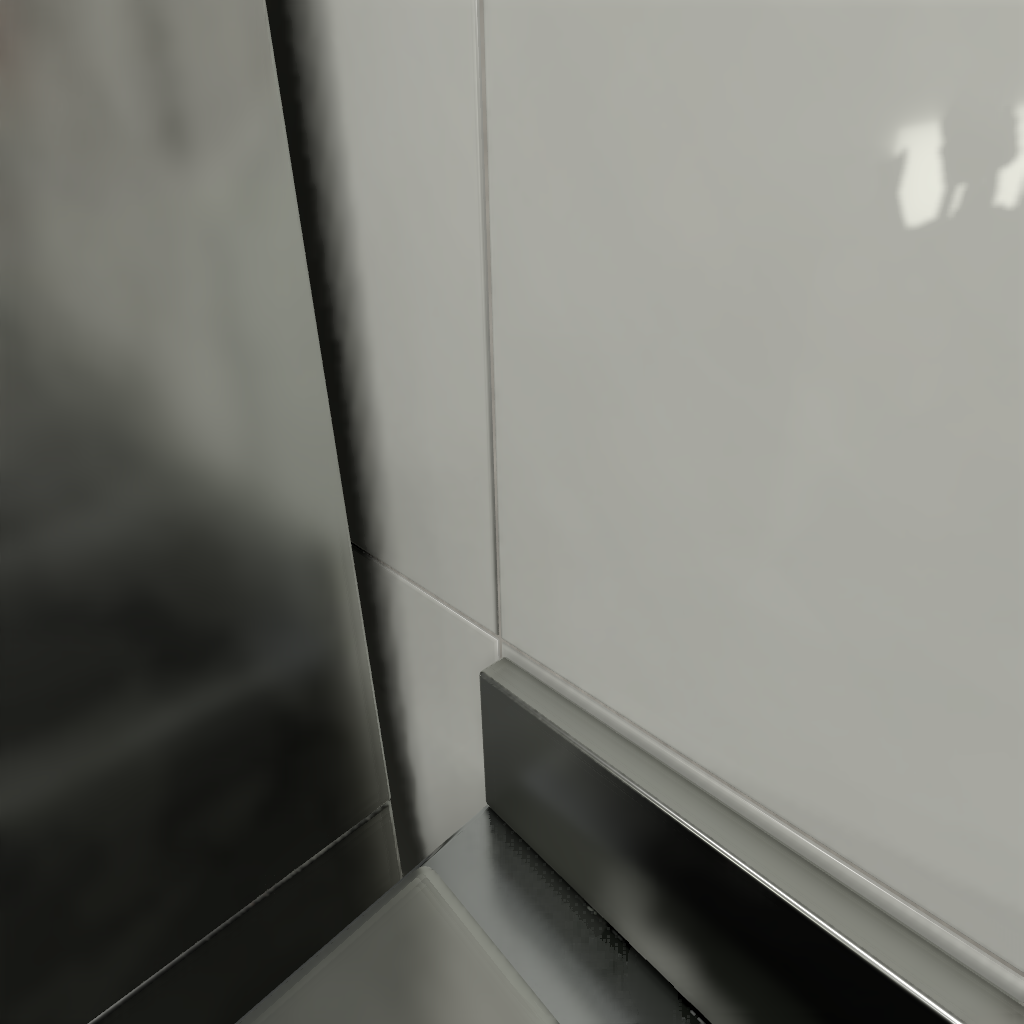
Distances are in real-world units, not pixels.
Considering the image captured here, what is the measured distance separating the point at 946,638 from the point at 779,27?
153 mm

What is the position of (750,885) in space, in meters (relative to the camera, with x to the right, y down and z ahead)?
(0.081, 0.127, 0.176)

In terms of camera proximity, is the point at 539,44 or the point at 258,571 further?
the point at 258,571

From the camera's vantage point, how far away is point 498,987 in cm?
13.1

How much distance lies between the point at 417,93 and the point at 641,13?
0.105 metres

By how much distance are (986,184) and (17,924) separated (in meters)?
0.439

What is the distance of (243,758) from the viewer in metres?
0.300

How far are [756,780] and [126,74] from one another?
1.129 feet

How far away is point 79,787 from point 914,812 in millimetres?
337

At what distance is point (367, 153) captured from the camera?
0.242 meters

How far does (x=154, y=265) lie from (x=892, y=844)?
0.333 m

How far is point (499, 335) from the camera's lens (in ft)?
0.703

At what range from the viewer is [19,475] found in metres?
0.199

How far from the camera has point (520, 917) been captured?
0.253m

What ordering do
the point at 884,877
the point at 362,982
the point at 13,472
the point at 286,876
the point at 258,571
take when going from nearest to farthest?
the point at 362,982 → the point at 884,877 → the point at 13,472 → the point at 258,571 → the point at 286,876

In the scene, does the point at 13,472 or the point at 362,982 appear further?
the point at 13,472

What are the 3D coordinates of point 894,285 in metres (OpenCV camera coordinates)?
(0.088, -0.052, 0.119)

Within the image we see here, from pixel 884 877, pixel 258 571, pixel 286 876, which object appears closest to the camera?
pixel 884 877

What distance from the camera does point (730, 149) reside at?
135mm

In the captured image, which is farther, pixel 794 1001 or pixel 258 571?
pixel 258 571

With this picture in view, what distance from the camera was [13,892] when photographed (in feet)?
0.776

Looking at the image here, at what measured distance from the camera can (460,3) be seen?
0.594 feet

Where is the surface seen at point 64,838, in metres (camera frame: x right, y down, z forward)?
(-0.212, 0.155, 0.245)
